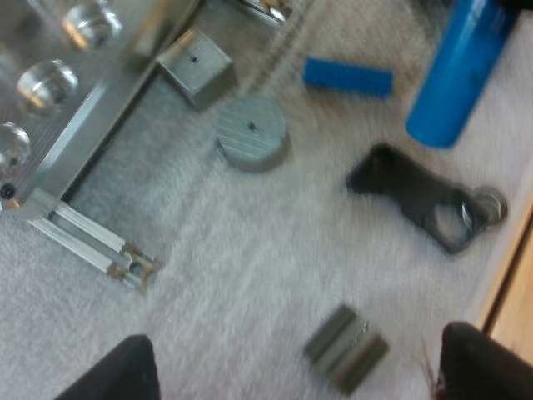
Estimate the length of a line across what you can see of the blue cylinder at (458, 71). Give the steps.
Actual span ≈ 1.6 cm
Opposite edges: (434, 60), (484, 83)
Apparent span = √((484 − 434)² + (83 − 60)²) = 55 px
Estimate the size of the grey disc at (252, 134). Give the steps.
Actual span ≈ 5.3 cm
Opposite edges: (247, 96), (257, 171)
Apparent span = √((257 − 247)² + (171 − 96)²) = 76 px
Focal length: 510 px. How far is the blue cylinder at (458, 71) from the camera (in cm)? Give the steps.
Distance = focal length × actual span / apparent span = 510 × 1.6 / 55 = 14.8 cm
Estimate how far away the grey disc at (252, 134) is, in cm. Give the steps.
Distance = focal length × actual span / apparent span = 510 × 5.3 / 76 = 35.6 cm
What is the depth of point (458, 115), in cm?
15.9
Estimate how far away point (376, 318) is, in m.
0.340
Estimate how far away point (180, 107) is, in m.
0.389
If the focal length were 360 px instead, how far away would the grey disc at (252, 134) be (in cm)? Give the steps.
Distance = focal length × actual span / apparent span = 360 × 5.3 / 76 = 25.1 cm
